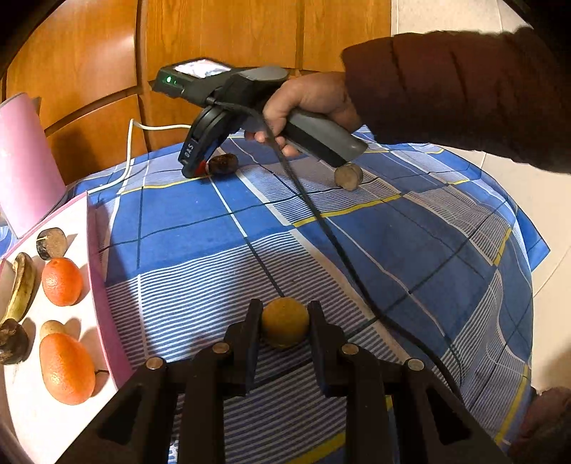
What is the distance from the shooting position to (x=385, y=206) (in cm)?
23.3

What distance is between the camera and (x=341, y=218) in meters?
0.209

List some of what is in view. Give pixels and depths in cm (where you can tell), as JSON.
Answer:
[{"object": "banana", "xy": [21, 285]}, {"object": "pink tray", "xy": [93, 271]}, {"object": "yellow fruit", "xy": [284, 322], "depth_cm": 10.1}]

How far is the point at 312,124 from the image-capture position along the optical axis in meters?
0.170

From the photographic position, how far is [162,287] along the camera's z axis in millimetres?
136

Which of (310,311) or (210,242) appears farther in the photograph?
(210,242)

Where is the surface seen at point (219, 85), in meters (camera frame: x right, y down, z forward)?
(-0.055, -0.140, 0.144)

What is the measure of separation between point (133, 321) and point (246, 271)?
8.7cm

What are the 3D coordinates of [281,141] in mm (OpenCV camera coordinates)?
(-2, -103, 192)

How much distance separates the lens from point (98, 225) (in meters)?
0.184

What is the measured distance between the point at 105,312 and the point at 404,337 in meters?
0.186

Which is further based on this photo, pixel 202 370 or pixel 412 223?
pixel 412 223

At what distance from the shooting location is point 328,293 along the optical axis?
0.457 feet

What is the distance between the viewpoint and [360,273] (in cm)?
15.3

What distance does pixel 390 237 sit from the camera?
0.188 m

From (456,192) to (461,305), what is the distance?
0.925 ft

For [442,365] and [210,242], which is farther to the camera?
[210,242]

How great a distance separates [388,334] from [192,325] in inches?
4.67
